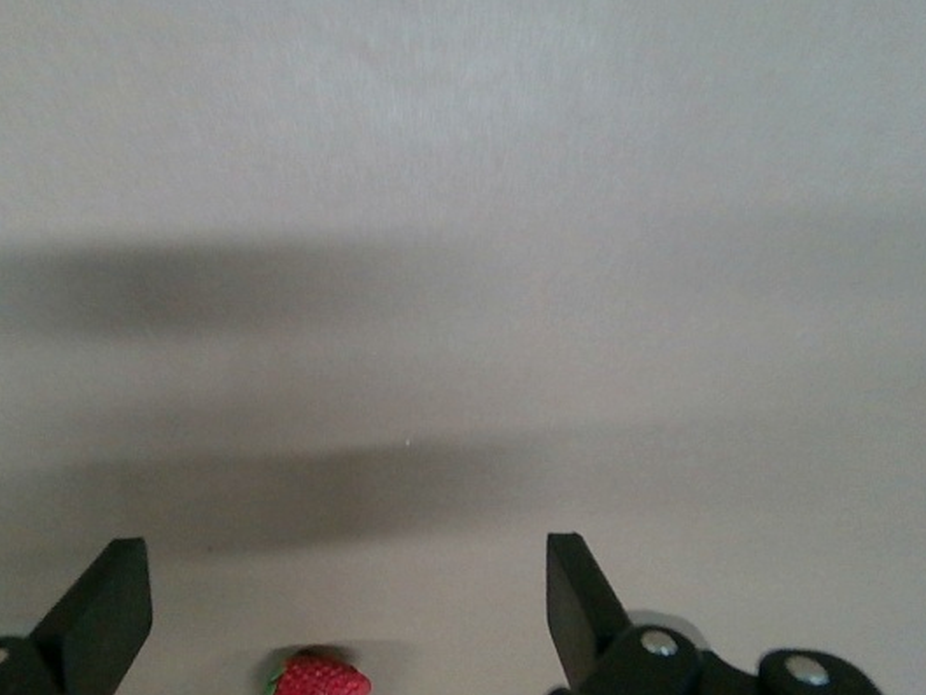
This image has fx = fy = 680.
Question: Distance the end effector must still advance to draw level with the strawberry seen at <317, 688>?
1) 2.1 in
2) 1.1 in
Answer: 1)

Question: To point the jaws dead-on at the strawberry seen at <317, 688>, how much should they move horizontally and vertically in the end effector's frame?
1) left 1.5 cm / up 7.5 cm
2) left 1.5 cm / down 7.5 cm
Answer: 2)

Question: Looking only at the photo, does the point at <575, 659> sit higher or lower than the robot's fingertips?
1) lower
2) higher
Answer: 1)

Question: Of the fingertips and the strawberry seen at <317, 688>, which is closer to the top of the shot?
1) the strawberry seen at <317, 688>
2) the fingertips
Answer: 2)

